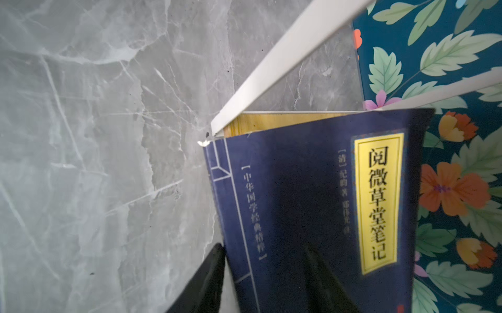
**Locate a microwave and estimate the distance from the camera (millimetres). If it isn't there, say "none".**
none

